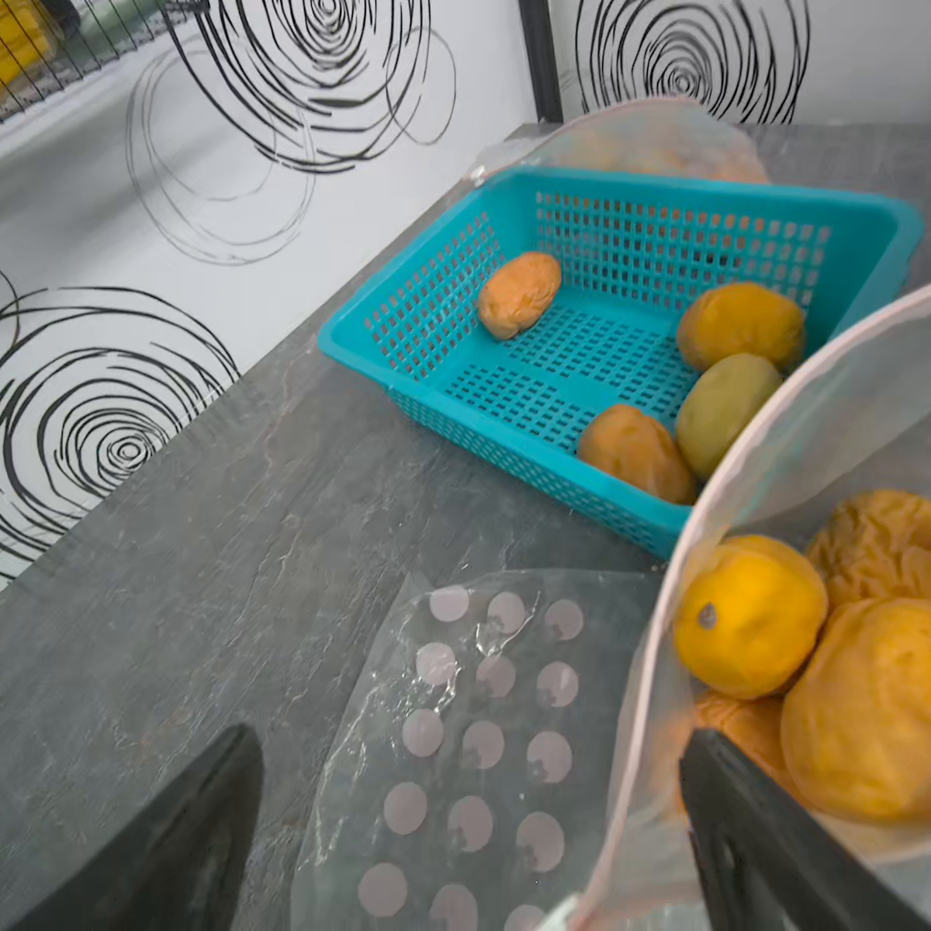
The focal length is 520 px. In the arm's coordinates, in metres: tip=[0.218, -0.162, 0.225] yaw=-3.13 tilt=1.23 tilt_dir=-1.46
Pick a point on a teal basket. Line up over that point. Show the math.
Teal basket: at (646, 240)
Spot straight below the gripper: (604, 896)
Offset right in the picture ≈ 0.113 m
Offset up in the picture ≈ 0.400 m
Picture right, in the arm's axes = (cos(yaw), sin(yaw)) = (cos(-3.13), sin(-3.13)) = (-1.000, -0.012)
Picture up, in the arm's axes = (-sin(yaw), cos(yaw)) = (0.012, -1.000)
Move = offset right × picture right + offset up × picture up = 0.113 × (-1.000, -0.012) + 0.400 × (0.012, -1.000) = (-0.108, -0.401) m
New position = tip + move = (0.218, -0.162) + (-0.108, -0.401) = (0.110, -0.563) m
Distance to move = √((-0.108)² + (-0.401)²) = 0.415 m
Lined up to begin with (within 0.02 m)? 0.415 ≥ 0.02, so no
